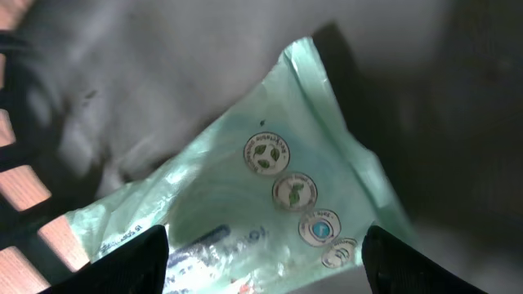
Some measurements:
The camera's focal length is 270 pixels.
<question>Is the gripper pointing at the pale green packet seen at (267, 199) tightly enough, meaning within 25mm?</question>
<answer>Yep</answer>
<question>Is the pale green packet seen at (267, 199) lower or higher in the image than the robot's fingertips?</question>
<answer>Higher</answer>
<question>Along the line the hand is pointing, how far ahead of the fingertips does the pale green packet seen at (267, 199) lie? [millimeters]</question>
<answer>Approximately 10mm</answer>
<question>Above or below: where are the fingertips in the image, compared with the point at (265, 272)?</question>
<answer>Above</answer>
